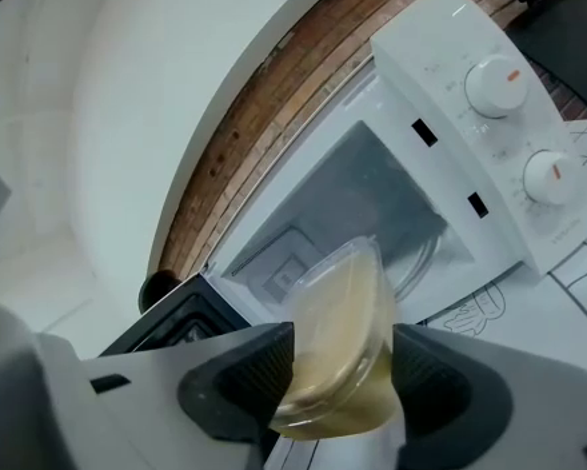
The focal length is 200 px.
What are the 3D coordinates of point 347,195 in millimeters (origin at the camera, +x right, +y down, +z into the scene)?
(120, -90, 437)

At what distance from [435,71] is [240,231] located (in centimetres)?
24.4

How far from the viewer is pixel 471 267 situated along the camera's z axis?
147mm

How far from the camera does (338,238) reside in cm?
48.8

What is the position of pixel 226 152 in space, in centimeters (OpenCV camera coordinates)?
(-27.3, -31.8, 76.8)

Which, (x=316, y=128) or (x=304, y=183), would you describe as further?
(x=304, y=183)

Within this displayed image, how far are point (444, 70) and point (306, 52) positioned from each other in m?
0.629

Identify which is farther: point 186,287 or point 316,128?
point 186,287

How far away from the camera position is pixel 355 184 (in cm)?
41.7

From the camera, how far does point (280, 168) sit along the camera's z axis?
19.4cm

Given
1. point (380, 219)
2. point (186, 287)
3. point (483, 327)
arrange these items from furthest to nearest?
point (380, 219) > point (186, 287) > point (483, 327)

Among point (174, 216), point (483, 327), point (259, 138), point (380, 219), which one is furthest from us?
point (174, 216)

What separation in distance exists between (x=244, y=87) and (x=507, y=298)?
0.854 meters

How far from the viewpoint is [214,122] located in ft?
2.149

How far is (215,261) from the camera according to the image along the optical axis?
294 mm

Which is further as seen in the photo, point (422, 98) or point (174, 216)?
point (174, 216)

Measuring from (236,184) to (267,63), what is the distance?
18.01 inches

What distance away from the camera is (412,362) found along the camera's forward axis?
0.066 meters

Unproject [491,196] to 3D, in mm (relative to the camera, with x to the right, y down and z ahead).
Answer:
(150, -30, 107)

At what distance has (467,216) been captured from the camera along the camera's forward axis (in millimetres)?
133

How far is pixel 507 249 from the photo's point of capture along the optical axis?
12.2 centimetres

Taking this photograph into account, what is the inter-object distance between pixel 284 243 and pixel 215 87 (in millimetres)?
522

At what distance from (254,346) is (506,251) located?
0.220 meters
